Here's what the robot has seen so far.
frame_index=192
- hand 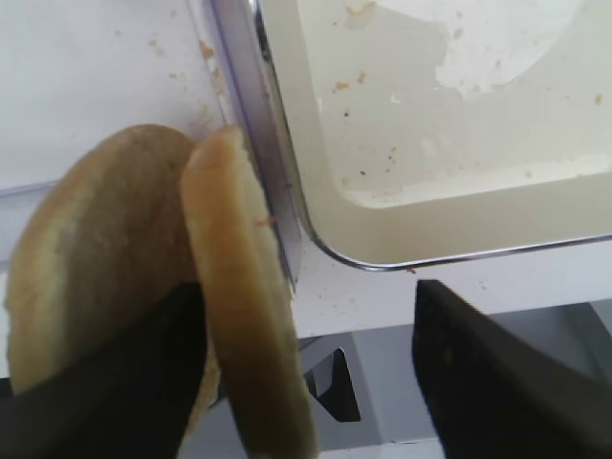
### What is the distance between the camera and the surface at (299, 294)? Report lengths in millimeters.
208 millimeters

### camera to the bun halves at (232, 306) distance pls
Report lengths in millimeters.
86 millimeters

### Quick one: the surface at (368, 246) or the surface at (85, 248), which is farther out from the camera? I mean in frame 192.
the surface at (368, 246)

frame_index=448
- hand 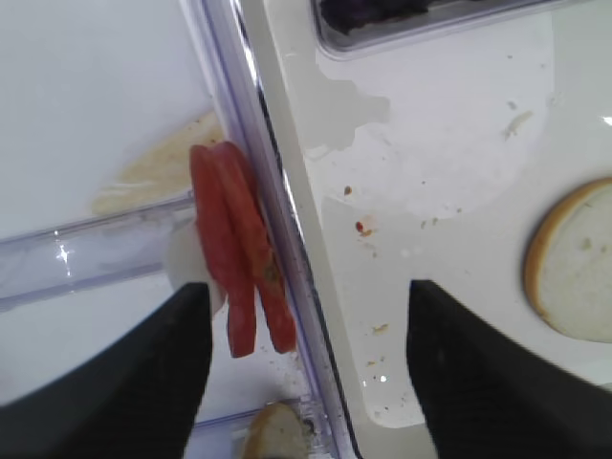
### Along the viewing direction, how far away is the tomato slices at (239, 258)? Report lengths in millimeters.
185 millimeters

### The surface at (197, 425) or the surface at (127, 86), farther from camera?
the surface at (197, 425)

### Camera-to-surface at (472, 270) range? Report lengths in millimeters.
242 millimeters

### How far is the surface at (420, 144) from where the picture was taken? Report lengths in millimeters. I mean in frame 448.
216 millimeters

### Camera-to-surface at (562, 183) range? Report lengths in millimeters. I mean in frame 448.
225 millimeters

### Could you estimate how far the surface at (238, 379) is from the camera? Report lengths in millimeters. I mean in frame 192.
87 millimeters

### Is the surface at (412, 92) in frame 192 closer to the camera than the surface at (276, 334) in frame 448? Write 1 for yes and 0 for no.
1

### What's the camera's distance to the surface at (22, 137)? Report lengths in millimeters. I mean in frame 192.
163 millimeters

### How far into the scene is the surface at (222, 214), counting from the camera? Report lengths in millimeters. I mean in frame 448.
180 millimeters

